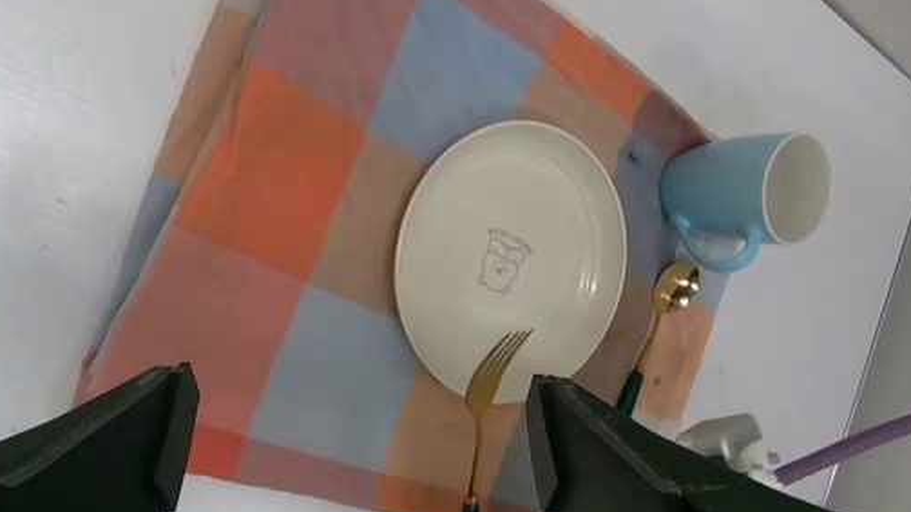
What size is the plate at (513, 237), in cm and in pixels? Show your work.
Real span ≈ 20.4 cm
Opposite edges: (510, 122), (510, 400)
Span in pixels = 400 - 122 = 278 px
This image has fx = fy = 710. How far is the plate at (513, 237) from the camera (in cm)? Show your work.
Depth = focal length · real span / span in pixels = 710 · 20.4 / 278 = 52.1 cm
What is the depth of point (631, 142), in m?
0.553
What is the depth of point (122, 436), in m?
0.119
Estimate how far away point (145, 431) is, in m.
0.130
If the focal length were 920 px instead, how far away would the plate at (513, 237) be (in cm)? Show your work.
Depth = focal length · real span / span in pixels = 920 · 20.4 / 278 = 67.5 cm
